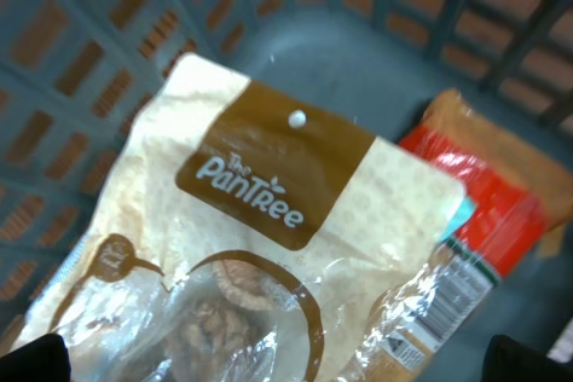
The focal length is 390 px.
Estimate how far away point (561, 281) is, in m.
0.20
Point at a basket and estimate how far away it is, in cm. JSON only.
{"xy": [22, 79], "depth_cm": 14.7}
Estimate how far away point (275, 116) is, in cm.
18.5
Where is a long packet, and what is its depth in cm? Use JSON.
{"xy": [272, 216], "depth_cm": 17.2}
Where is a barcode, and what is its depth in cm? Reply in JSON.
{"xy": [463, 284], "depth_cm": 19.3}
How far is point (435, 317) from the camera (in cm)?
19.3
